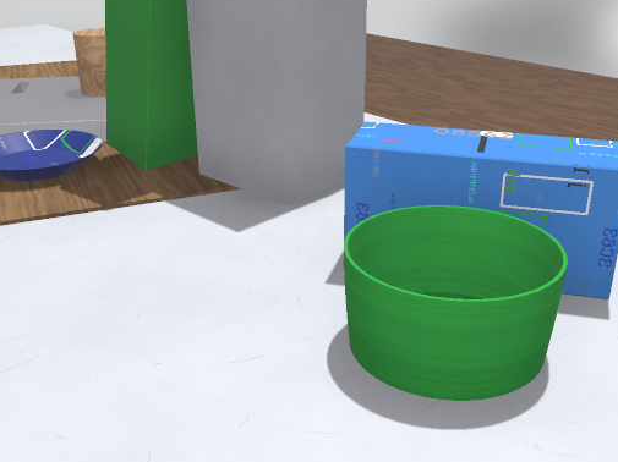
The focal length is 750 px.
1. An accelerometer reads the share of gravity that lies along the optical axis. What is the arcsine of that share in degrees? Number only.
24
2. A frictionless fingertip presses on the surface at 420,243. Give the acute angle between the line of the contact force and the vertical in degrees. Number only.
87
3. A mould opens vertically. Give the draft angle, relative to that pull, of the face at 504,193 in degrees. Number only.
0
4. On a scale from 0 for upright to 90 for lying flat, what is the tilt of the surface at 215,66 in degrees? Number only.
0
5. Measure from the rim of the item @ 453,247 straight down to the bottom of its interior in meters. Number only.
0.044
